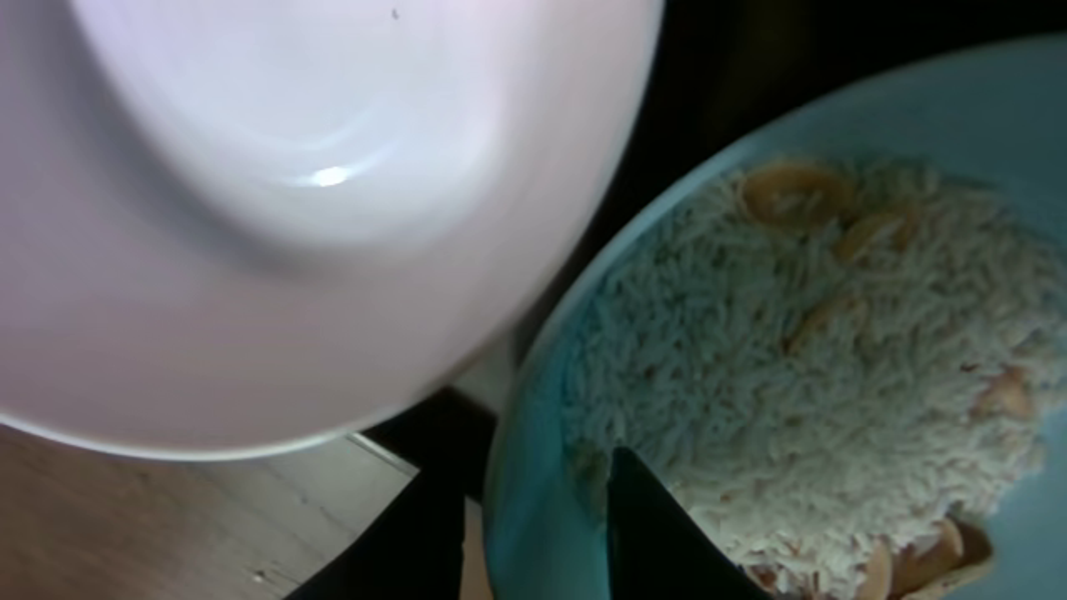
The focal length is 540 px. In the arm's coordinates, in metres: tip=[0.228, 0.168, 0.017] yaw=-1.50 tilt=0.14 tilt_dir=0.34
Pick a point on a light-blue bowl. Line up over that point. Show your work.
Light-blue bowl: at (964, 110)
Going straight down, the gripper lands at: (528, 484)
Gap right in the picture: about 0.068 m
Gap up in the picture: about 0.064 m
Picture right, in the arm's axes = (cos(yaw), sin(yaw)) = (cos(-1.50), sin(-1.50)) = (0.071, -0.997)
Picture up, in the arm's axes = (-sin(yaw), cos(yaw)) = (0.997, 0.071)
Move = gap right * picture right + gap up * picture up = 0.068 * (0.071, -0.997) + 0.064 * (0.997, 0.071) = (0.069, -0.063) m
New position = tip + move = (0.228, 0.168) + (0.069, -0.063) = (0.297, 0.105) m
Distance to move = sqrt(0.069^2 + (-0.063)^2) = 0.093 m
Already lined up (within 0.02 m)? 0.093 >= 0.02, so no
